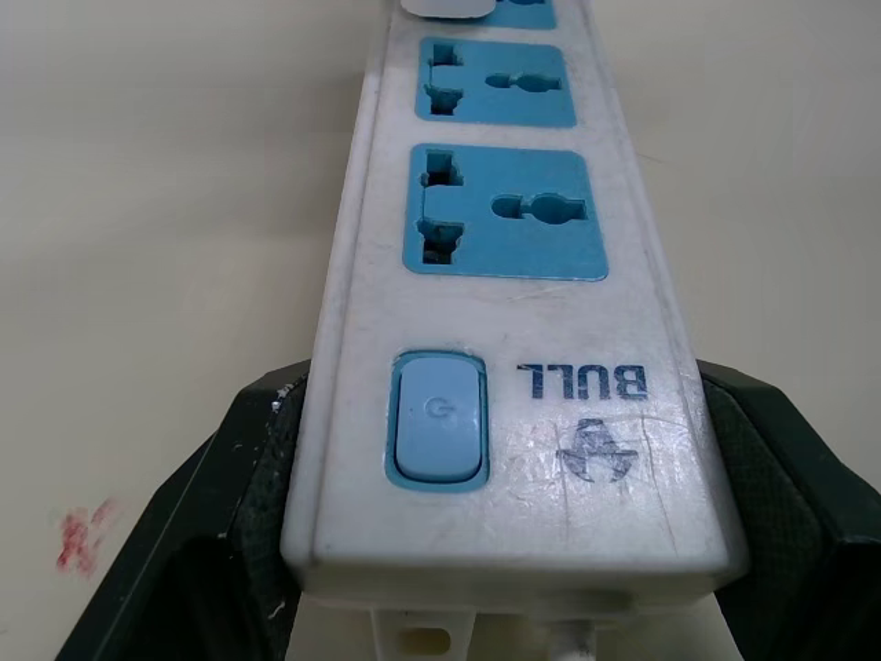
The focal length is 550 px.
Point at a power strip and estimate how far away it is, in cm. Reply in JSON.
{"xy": [510, 455], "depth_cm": 6.8}
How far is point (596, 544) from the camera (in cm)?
6.3
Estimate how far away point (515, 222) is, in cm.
9.3
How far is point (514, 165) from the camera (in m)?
0.101
